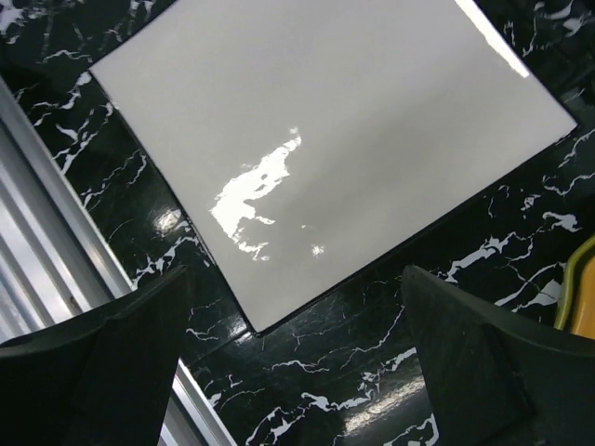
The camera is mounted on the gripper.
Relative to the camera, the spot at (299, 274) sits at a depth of 237 millimetres.
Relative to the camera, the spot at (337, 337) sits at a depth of 265 millimetres.
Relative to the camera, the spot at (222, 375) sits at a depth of 283 millimetres.
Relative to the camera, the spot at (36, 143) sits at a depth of 306 millimetres.
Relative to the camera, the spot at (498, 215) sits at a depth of 241 millimetres.
